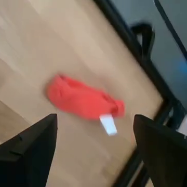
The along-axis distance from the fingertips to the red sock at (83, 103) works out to 17.5 cm.
